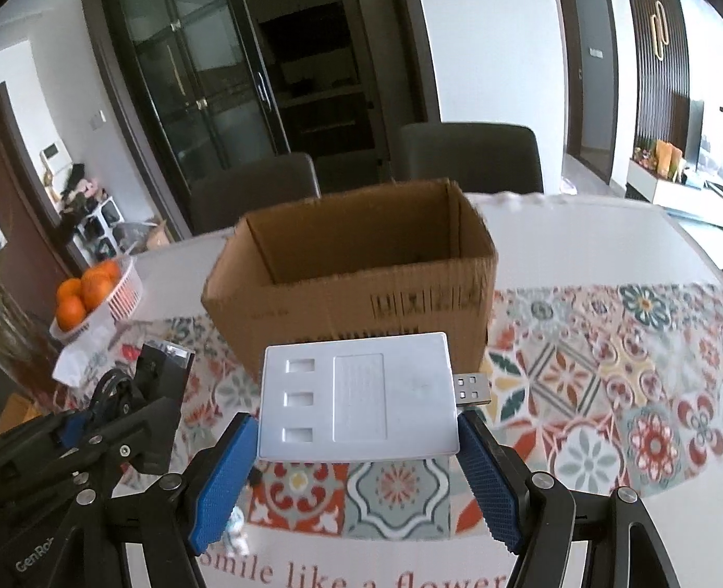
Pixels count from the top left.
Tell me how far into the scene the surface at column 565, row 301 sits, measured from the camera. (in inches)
14.3 in

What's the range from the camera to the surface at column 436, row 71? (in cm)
108.0 cm

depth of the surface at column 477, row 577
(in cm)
16.5 cm

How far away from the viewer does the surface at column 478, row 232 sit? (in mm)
254 mm

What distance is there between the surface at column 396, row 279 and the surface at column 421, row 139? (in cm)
66.1 cm

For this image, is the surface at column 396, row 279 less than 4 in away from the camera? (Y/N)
N

